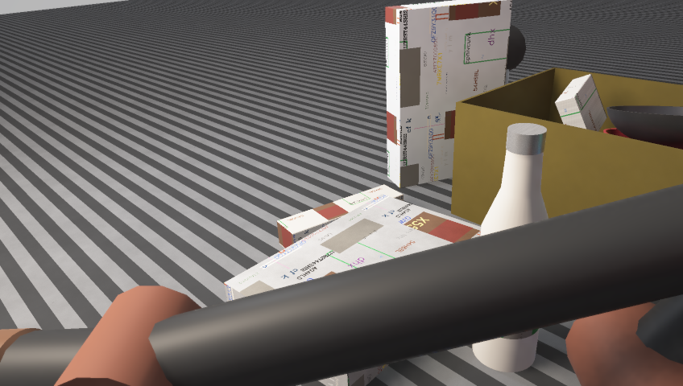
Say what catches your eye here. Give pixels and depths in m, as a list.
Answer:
- box (436, 77): 0.816 m

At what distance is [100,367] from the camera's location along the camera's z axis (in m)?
0.26

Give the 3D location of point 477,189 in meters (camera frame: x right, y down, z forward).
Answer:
(0.189, -0.005, 0.735)

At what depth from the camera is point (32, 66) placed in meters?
2.01

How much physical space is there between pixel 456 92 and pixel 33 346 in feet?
2.27

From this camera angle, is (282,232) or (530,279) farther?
(282,232)

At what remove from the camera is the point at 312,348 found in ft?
0.86

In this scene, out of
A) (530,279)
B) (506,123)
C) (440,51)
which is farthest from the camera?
(440,51)

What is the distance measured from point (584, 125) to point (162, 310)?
24.02 inches

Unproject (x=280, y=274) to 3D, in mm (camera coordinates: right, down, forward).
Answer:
(-66, 88, 570)

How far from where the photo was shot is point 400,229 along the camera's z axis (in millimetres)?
645

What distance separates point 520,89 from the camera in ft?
2.65

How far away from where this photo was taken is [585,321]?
338mm

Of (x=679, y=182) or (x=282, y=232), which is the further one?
(x=282, y=232)

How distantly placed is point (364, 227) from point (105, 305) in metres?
0.32

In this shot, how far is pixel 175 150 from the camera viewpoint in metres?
1.09

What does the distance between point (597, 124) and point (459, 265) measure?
57.6 cm

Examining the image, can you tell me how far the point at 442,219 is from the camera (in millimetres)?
662
